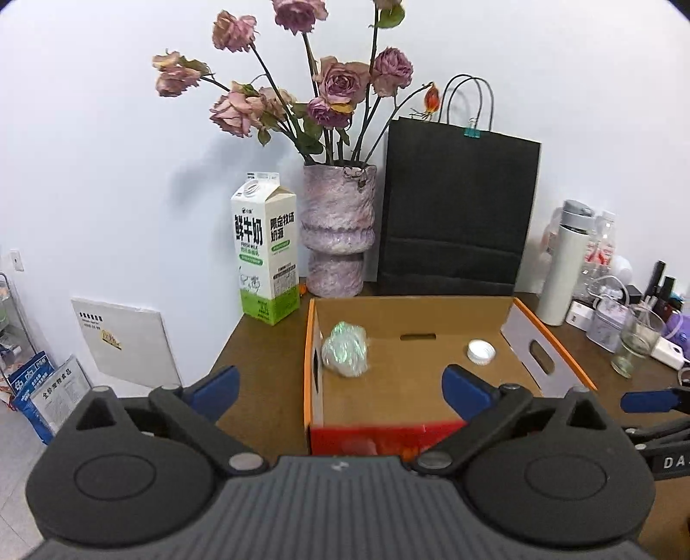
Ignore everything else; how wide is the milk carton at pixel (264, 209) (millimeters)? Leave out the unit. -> 94
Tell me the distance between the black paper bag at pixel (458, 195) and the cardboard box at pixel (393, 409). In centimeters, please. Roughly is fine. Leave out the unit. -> 35
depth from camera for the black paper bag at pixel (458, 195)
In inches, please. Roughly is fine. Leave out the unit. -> 19
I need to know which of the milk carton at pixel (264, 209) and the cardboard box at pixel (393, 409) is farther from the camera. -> milk carton
